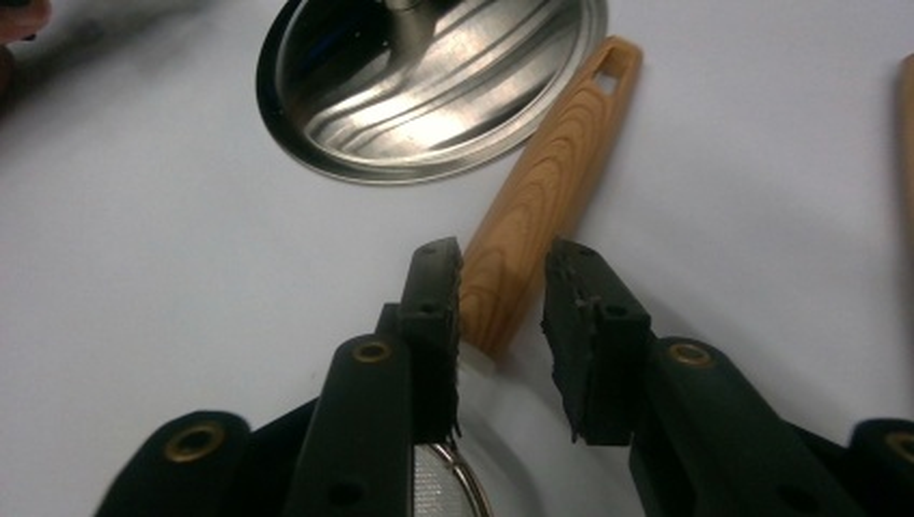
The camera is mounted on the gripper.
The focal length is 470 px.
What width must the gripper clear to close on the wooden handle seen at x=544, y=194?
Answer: 22 mm.
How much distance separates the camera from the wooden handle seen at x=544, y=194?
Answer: 129 mm.
